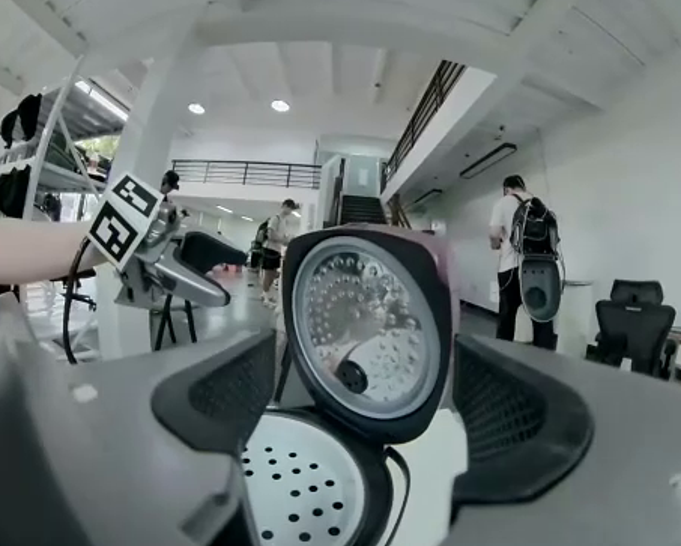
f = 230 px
> The spot at pixel (331,256) to the spot at pixel (205,44), how far?
A) 203.3 cm B) 523.4 cm C) 326.2 cm
A
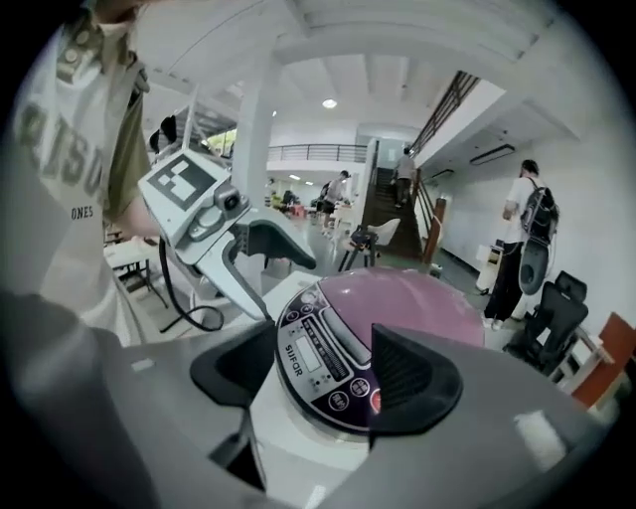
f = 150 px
> The spot at pixel (447,266) to the spot at pixel (240,168), how far?
A) 210.8 cm B) 115.5 cm C) 63.2 cm D) 384.9 cm
D
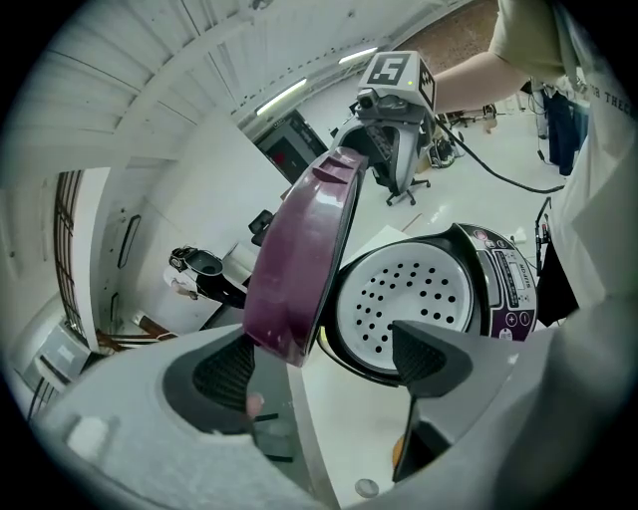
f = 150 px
> The spot at pixel (441,191) to the spot at pixel (392,156), how far?
A) 299.7 cm B) 200.3 cm
B
